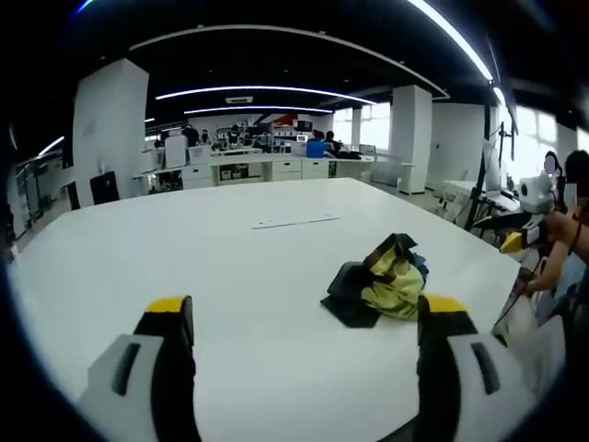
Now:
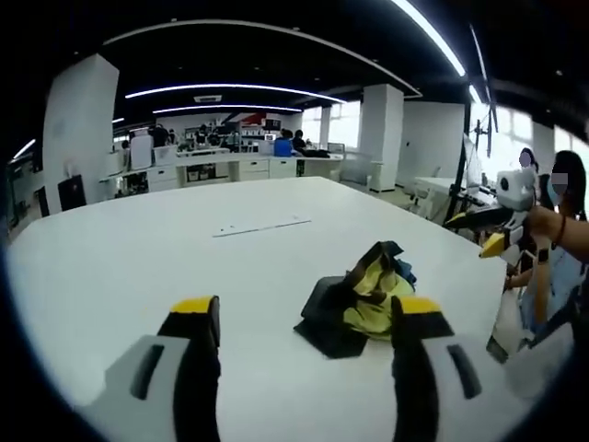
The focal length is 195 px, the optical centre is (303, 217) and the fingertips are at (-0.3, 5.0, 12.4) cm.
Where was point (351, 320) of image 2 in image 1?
[367, 297]
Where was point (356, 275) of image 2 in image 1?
[373, 259]
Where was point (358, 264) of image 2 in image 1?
[375, 251]
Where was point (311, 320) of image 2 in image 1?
[336, 297]
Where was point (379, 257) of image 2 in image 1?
[393, 246]
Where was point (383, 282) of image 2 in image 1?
[396, 267]
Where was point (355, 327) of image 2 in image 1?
[370, 303]
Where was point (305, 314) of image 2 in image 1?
[331, 291]
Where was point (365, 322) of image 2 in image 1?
[379, 299]
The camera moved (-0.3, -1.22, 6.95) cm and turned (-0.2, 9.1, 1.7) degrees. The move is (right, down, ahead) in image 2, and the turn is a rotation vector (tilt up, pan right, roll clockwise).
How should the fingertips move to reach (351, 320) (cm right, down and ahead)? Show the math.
In image 1: (367, 297)
Lens distortion: too large to triangulate
Depth by eye ≈ 23.6 cm
Right of the camera ≈ 6.6 cm
Down from the camera ≈ 14.3 cm
Offset = (right, down, depth) - fingertips = (6.6, 14.3, 23.6) - (-0.3, 5.0, 12.4) = (6.9, 9.3, 11.2) cm
Between the fingers? no
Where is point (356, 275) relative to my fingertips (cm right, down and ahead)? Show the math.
In image 1: (373, 259)
Lens distortion: small
Without the rotation = (373, 259) rotated by (0.2, -9.1, -1.7) degrees = (341, 255)
Shift in y = 255 - 275 = -20 px
Pixels from centre = 255 - 217 = 38 px
Depth = (focal length × move down - pixels from centre × move ahead) / shift = (195 × (-1.22) - 38 × 6.95) / (-20) = (-237.9 - 264.1) / (-20) = -502 / (-20) = 25.1 cm
Right of the camera ≈ 7.3 cm
Down from the camera ≈ 8.0 cm
Offset = (right, down, depth) - fingertips = (7.3, 8.0, 25.1) - (-0.3, 5.0, 12.4) = (7.6, 3.0, 12.7) cm
Between the fingers? no
